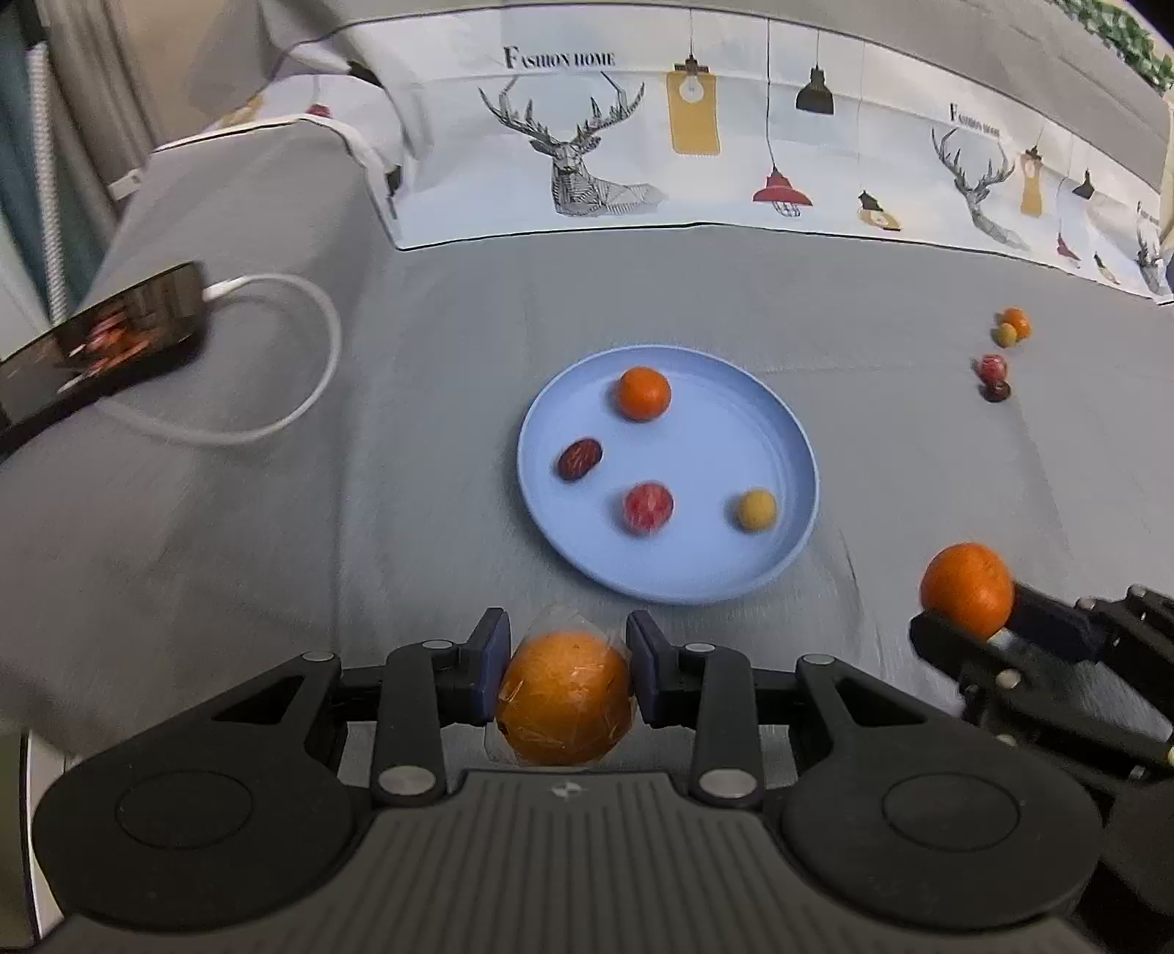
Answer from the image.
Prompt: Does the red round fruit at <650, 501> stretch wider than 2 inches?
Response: No.

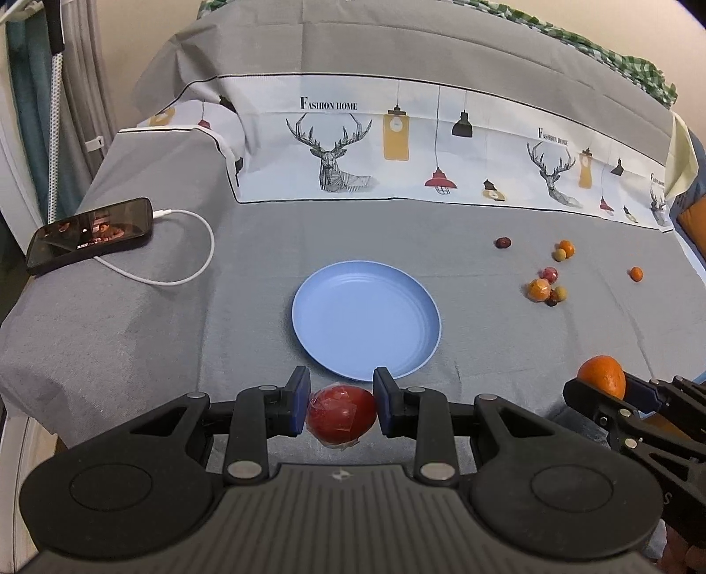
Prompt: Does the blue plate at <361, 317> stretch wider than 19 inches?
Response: No.

